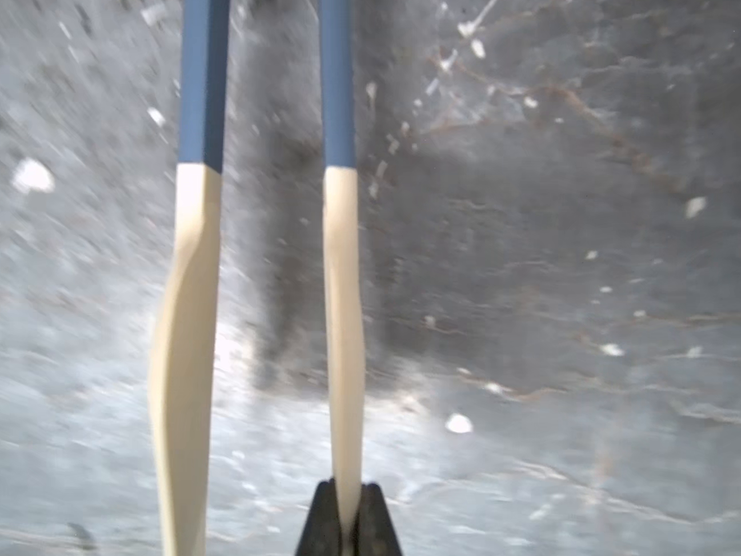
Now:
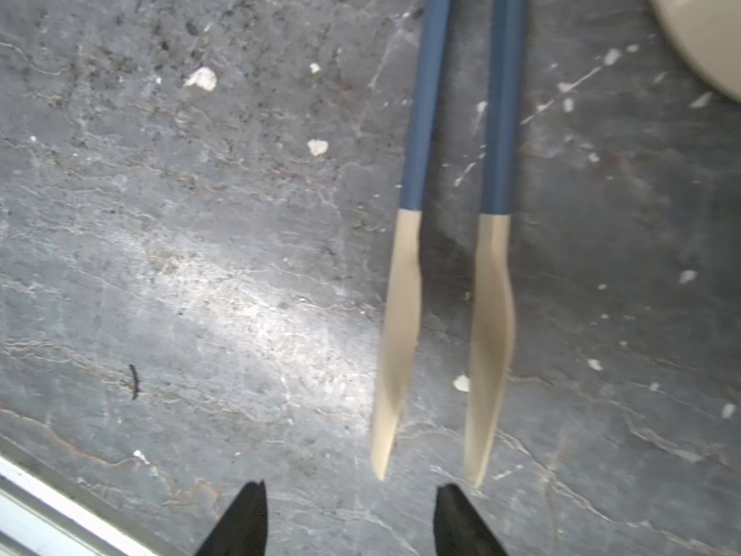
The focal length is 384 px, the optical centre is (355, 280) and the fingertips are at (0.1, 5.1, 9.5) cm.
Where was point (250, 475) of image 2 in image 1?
out of view
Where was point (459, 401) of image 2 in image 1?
[460, 445]
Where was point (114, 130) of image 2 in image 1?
out of view
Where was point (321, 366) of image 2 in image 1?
[287, 457]
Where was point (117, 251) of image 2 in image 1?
[11, 404]
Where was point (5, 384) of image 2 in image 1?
out of view
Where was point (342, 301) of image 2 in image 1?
[284, 376]
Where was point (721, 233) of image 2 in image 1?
[723, 138]
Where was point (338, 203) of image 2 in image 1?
[240, 265]
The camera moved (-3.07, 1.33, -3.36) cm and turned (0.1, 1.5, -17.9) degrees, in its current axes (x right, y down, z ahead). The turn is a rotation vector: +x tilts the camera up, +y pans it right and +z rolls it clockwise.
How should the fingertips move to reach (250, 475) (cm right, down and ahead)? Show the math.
In image 1: out of view, so can't triangulate
Depth ≈ 18.7 cm
Right of the camera ≈ -5.1 cm
Down from the camera ≈ 8.8 cm
From the fingertips = (right, down, depth) − fingertips = (-5.1, 8.8, 18.7) − (0.1, 5.1, 9.5) = (-5.2, 3.7, 9.2) cm
Would the fingertips close on that exact spot? no
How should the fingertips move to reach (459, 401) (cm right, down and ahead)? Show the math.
In image 1: (460, 445)
Lens distortion: small
With the camera's turn undone = (460, 445) rotated by (-0.1, -1.5, 17.9) degrees = (394, 468)
Disparity in y = 468 − 401 = 67 px
Pixels from centre = 468 − 280 = 188 px
Depth = (focal length × move down − pixels from centre × move ahead) ÷ disparity = (384 × 1.33 − 188 × (-3.36)) ÷ 67 = (510.72 − (-631.68)) ÷ 67 = 1142.4 ÷ 67 = 17.1 cm
Right of the camera ≈ 4.6 cm
Down from the camera ≈ 5.0 cm
From the fingertips = (right, down, depth) − fingertips = (4.6, 5.0, 17.1) − (0.1, 5.1, 9.5) = (4.5, -0.1, 7.6) cm
Would the fingertips close on that exact spot? no
